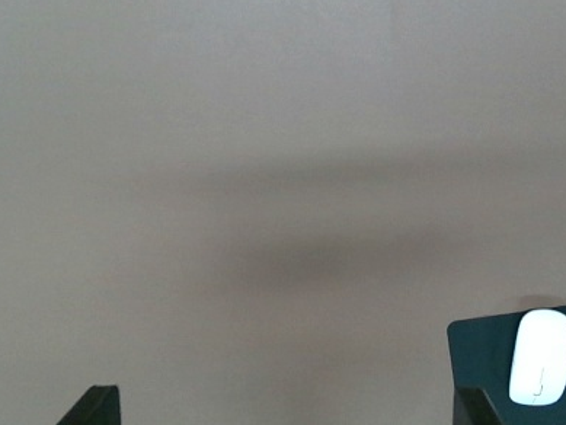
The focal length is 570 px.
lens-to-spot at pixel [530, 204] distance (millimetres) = 542
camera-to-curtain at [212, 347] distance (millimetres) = curtain not visible
